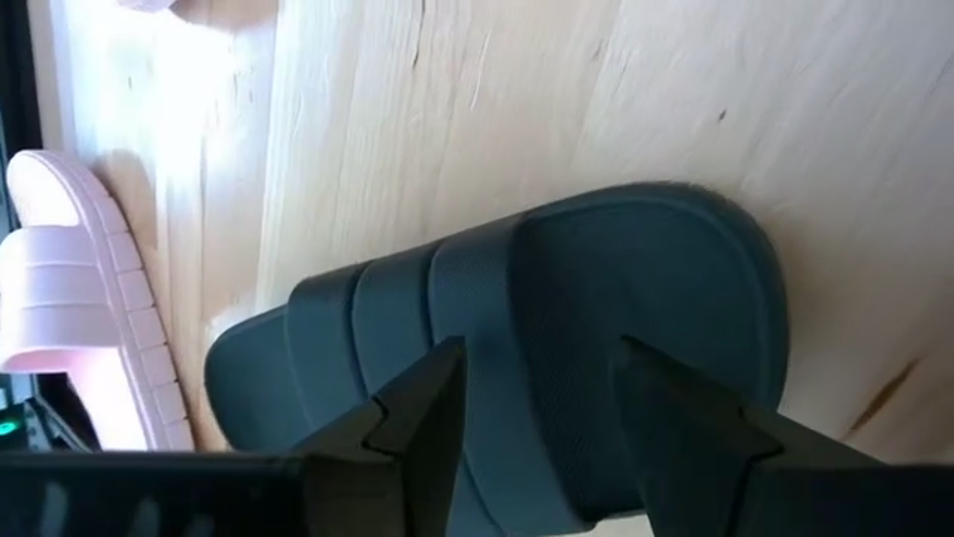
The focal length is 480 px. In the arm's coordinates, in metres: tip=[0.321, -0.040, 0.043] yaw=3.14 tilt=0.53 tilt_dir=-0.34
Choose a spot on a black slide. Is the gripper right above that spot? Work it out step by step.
Black slide: pixel (641, 261)
Spot straight below the gripper: (541, 346)
Error right in the picture ≈ 0.019 m
Error up in the picture ≈ 0.020 m
Picture right, in the arm's axes = (cos(yaw), sin(yaw)) = (cos(3.14), sin(3.14)) = (-1.000, 0.002)
Picture up, in the arm's axes = (-sin(yaw), cos(yaw)) = (-0.002, -1.000)
Move = error right · picture right + error up · picture up = 0.019 · (-1.000, 0.002) + 0.020 · (-0.002, -1.000) = (-0.019, -0.020) m
New position = tip + move = (0.321, -0.040) + (-0.019, -0.020) = (0.302, -0.060) m
Distance to move = √((-0.019)² + (-0.020)²) = 0.028 m
Lined up (within 0.02 m)? 0.028 ≥ 0.02, so no
